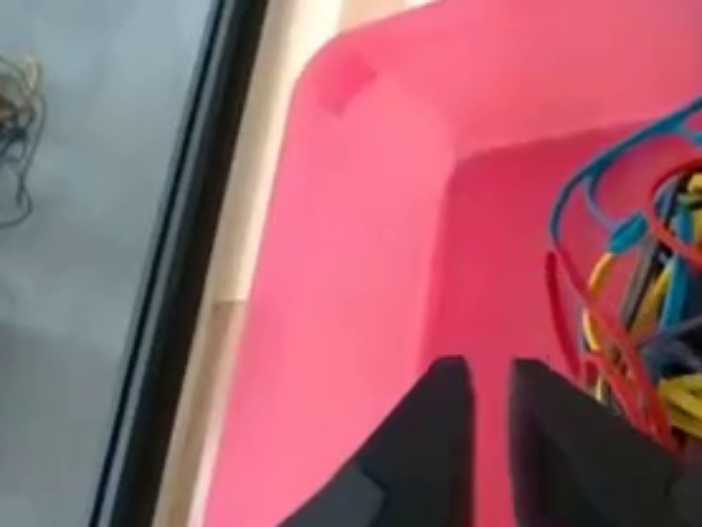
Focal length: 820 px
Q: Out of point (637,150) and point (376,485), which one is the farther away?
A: point (637,150)
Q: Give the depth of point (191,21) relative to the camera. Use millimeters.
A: 2272
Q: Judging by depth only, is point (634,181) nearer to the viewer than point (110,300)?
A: yes
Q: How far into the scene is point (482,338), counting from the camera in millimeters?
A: 258
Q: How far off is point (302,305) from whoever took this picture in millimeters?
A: 241
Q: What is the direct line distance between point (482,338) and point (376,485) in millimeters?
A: 191
